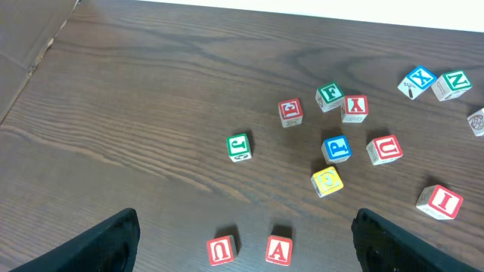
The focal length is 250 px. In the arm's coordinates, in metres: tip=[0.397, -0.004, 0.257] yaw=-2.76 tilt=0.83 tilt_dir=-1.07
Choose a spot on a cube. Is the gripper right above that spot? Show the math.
Cube: pixel (439, 202)
Going straight down, the gripper lands at: (266, 229)
Offset right in the picture: about 0.209 m
Offset up in the picture: about 0.030 m
Picture right, in the arm's axes = (cos(yaw), sin(yaw)) = (cos(-2.76), sin(-2.76)) = (-0.928, -0.372)
Picture up, in the arm's axes = (-sin(yaw), cos(yaw)) = (0.372, -0.928)
Move = offset right * picture right + offset up * picture up = 0.209 * (-0.928, -0.372) + 0.030 * (0.372, -0.928) = (-0.183, -0.106) m
Target = tip + move = (0.397, -0.004) + (-0.183, -0.106) = (0.214, -0.110) m
Distance to move = sqrt((-0.183)^2 + (-0.106)^2) = 0.211 m
Lined up (within 0.02 m)? 0.211 >= 0.02, so no
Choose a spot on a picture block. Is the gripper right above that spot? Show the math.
Picture block: pixel (290, 106)
Going straight down, the gripper lands at: (266, 229)
Offset right in the picture: about 0.039 m
Offset up in the picture: about 0.171 m
Picture right, in the arm's axes = (cos(yaw), sin(yaw)) = (cos(-2.76), sin(-2.76)) = (-0.928, -0.372)
Picture up, in the arm's axes = (-sin(yaw), cos(yaw)) = (0.372, -0.928)
Move = offset right * picture right + offset up * picture up = 0.039 * (-0.928, -0.372) + 0.171 * (0.372, -0.928) = (0.027, -0.173) m
Target = tip + move = (0.397, -0.004) + (0.027, -0.173) = (0.424, -0.177) m
Distance to move = sqrt(0.027^2 + (-0.173)^2) = 0.175 m
Lined up (within 0.02 m)? 0.175 >= 0.02, so no
